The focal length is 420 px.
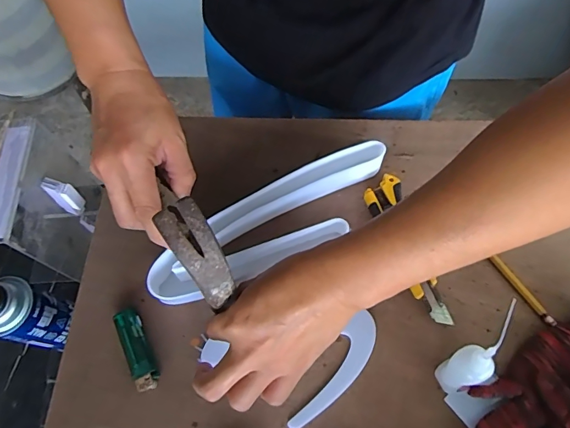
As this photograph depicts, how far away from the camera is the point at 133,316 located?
1.385 feet

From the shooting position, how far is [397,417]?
1.251 feet

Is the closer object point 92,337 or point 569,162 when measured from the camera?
point 569,162

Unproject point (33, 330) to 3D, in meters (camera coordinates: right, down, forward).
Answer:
(-0.297, 0.138, 0.496)

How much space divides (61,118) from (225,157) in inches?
48.31

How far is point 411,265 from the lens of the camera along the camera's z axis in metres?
0.293

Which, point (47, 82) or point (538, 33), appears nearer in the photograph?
point (538, 33)

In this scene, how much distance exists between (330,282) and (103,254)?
10.79 inches

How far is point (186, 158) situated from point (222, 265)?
117mm

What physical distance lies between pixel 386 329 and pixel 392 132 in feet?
0.767

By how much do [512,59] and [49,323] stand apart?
1.527m

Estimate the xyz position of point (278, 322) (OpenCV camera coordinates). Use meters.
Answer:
(-0.005, 0.084, 0.325)

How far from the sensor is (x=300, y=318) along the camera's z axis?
1.071 ft

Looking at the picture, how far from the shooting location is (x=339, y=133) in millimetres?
507

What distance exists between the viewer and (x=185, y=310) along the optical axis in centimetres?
43.5

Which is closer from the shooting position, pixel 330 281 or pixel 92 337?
pixel 330 281

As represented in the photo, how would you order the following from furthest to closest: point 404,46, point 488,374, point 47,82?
point 47,82
point 404,46
point 488,374

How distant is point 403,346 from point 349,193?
17.1cm

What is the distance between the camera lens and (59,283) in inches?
25.50

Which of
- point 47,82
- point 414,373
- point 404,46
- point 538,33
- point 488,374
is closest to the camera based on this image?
point 488,374

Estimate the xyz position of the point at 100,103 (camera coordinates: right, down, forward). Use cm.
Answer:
(-15.7, -9.4, 35.8)

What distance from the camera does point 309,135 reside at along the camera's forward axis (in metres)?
0.503

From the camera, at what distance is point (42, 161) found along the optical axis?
51.0 cm
